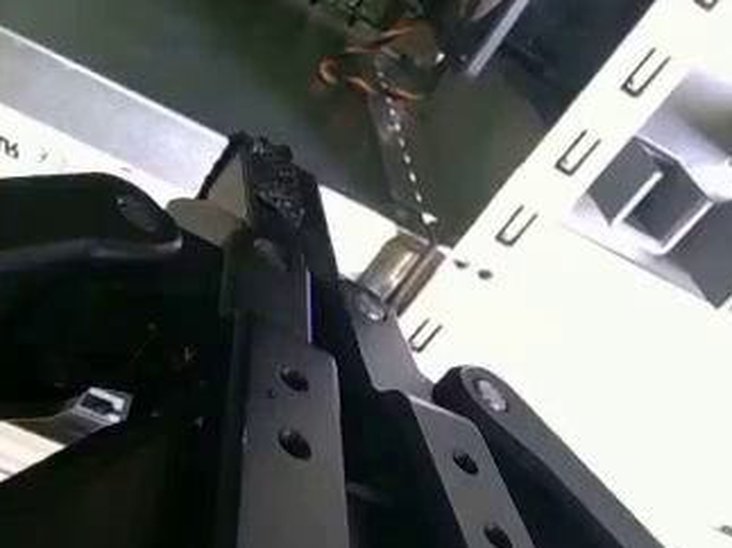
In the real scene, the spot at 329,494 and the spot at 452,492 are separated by 1.4 cm, point to point.
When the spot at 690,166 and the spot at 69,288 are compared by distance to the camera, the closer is the spot at 69,288.
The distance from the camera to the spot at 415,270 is 23.3 cm.
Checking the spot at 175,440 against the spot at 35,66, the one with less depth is the spot at 175,440.
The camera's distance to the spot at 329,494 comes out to 7.9 cm.
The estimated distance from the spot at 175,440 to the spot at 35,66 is 14.3 cm.
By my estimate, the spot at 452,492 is 8.8 cm from the camera.
